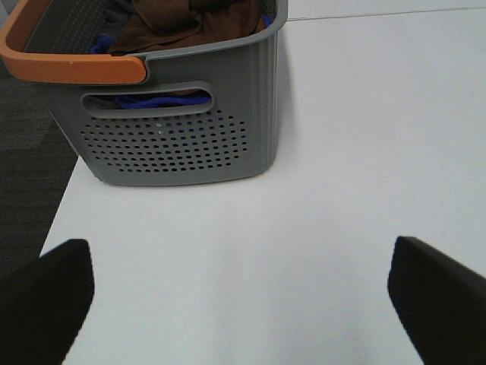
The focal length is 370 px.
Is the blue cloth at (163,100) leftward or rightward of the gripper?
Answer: left
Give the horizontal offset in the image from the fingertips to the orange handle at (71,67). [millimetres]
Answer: 134 left
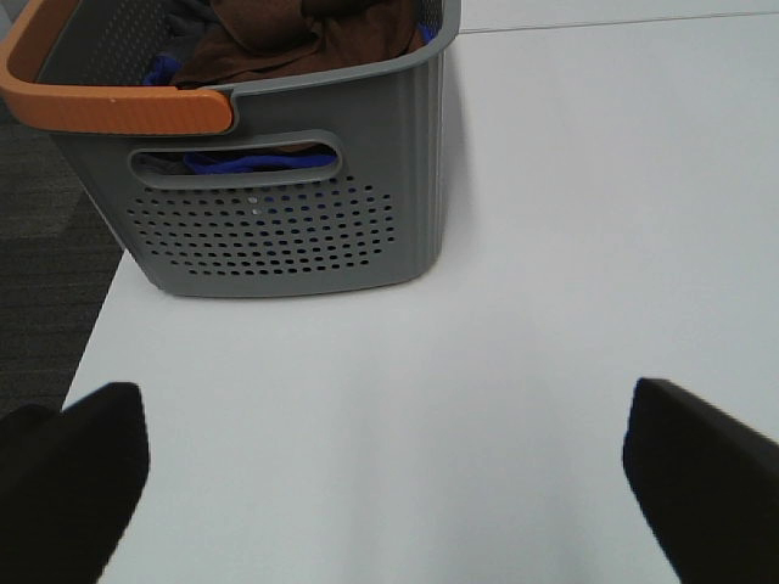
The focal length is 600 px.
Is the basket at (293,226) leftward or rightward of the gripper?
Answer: left
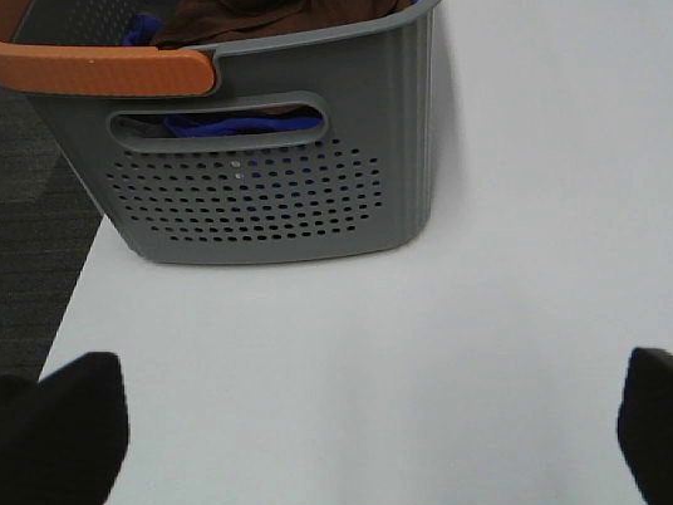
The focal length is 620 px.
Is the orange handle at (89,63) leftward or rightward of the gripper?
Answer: left
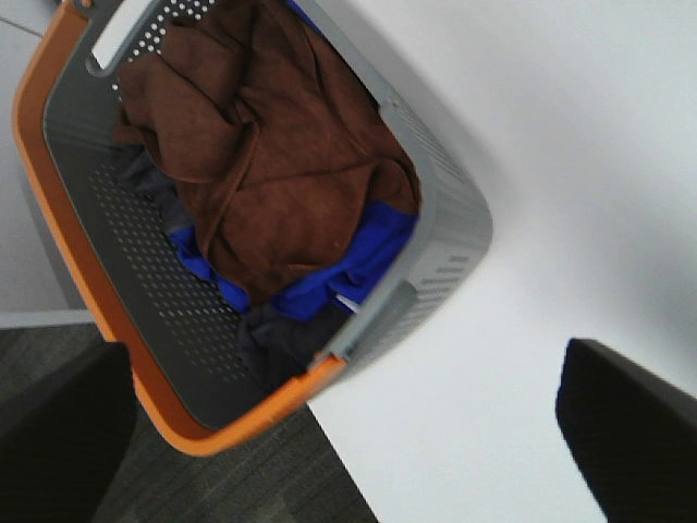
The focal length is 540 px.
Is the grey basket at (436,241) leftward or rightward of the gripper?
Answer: right
